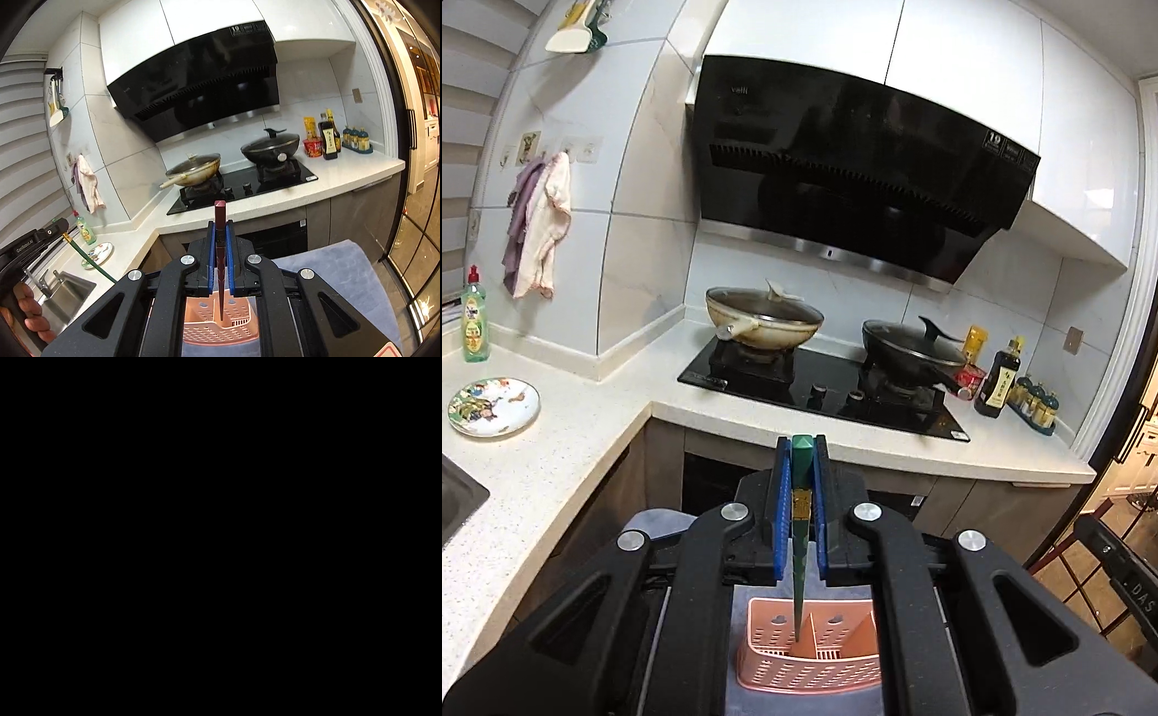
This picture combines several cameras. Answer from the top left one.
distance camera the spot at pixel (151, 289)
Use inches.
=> 2.4in
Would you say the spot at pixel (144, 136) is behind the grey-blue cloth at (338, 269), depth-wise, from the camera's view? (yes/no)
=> Yes
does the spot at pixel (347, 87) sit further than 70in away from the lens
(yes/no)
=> No
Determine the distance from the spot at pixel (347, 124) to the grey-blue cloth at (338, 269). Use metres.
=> 1.143m
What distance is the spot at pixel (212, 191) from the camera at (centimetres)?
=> 91.5cm
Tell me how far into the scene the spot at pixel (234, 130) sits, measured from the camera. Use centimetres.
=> 112.0cm
